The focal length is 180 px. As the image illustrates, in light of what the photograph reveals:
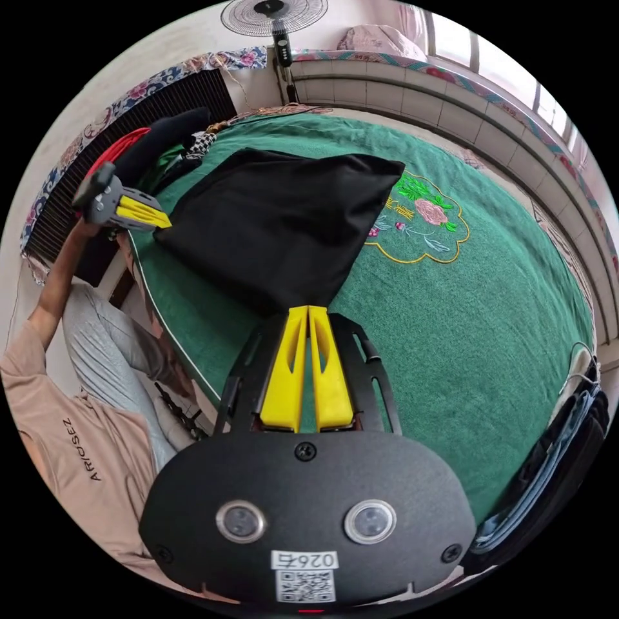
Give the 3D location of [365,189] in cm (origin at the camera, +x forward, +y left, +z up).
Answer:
(26.5, -9.2, 21.7)

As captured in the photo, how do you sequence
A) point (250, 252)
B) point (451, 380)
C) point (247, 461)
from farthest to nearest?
point (250, 252)
point (451, 380)
point (247, 461)

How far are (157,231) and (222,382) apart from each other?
1.345 feet

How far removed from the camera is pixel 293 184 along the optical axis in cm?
30.5

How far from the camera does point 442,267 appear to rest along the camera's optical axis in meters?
0.254

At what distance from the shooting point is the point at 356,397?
2.60 inches

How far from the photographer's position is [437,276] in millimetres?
251

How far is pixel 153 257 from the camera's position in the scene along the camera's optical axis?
0.329m

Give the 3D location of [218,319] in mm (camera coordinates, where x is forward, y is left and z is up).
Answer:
(264, 149, -9)

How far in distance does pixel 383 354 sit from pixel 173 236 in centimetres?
47.0

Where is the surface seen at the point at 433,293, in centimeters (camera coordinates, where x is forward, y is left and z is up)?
(24.3, -18.7, 3.1)

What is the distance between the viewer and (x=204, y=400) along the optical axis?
0.258 m

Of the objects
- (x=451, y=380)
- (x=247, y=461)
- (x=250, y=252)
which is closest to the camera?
(x=247, y=461)

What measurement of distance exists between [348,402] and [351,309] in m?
0.196

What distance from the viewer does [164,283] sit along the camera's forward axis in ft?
0.991

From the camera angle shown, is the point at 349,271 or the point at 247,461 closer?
the point at 247,461

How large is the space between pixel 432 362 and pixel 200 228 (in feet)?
1.566

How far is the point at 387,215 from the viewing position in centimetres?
30.0

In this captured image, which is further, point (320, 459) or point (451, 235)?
point (451, 235)

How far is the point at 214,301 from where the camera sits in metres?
0.275

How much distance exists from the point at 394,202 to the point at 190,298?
1.426 ft

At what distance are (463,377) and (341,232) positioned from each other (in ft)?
0.943

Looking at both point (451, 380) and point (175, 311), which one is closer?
point (451, 380)
